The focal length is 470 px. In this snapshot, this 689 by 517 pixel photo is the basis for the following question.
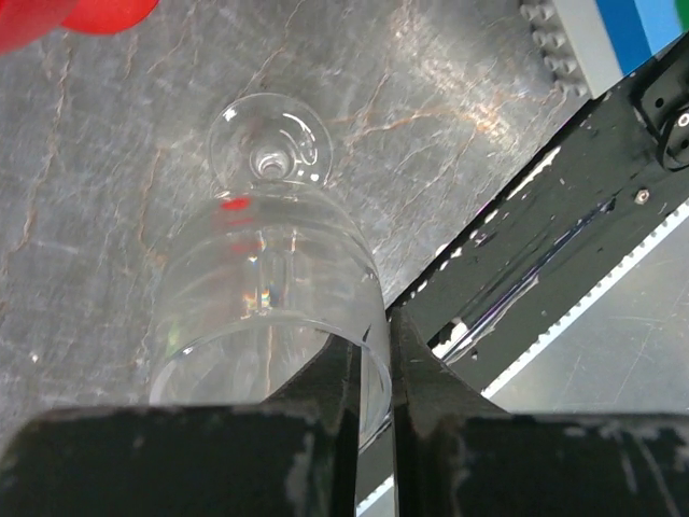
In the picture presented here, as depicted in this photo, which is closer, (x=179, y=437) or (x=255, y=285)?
(x=179, y=437)

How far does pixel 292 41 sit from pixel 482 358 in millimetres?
260

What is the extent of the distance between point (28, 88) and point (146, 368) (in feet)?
0.578

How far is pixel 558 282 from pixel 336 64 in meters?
0.222

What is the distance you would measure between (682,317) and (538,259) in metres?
0.167

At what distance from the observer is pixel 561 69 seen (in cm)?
25.0

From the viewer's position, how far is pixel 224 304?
129mm

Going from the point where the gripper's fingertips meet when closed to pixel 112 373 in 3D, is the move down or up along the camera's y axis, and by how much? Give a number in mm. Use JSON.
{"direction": "down", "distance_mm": 56}

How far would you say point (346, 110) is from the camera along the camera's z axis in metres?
0.262

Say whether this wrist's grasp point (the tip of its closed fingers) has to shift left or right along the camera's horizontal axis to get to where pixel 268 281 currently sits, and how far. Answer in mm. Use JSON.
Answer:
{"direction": "left", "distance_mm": 34}

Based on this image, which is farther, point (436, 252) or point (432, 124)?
point (436, 252)

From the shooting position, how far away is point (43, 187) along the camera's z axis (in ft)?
0.854

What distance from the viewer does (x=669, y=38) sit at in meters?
0.234

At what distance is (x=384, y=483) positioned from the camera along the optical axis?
0.393 m

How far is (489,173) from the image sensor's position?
29.1cm

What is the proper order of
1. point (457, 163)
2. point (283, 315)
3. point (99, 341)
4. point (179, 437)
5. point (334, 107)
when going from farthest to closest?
point (99, 341)
point (457, 163)
point (334, 107)
point (283, 315)
point (179, 437)

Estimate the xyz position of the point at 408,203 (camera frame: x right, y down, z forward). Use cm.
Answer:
(4.1, -3.5, 29.3)

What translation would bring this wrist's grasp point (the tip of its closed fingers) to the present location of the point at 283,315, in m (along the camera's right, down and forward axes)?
(-0.028, -0.004, -0.025)

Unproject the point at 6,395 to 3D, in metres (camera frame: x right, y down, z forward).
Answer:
(-0.213, 0.087, 0.315)

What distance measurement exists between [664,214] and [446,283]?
0.173 meters

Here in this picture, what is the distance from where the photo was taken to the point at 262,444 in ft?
0.106

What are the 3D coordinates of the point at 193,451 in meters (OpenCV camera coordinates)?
(-0.010, 0.013, 0.032)

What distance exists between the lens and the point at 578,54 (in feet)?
0.766

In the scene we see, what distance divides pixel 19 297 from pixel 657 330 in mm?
468

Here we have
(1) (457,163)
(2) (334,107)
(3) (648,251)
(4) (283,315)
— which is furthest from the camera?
(3) (648,251)

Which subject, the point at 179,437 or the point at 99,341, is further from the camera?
the point at 99,341

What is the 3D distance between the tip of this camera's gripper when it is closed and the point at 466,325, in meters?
0.211
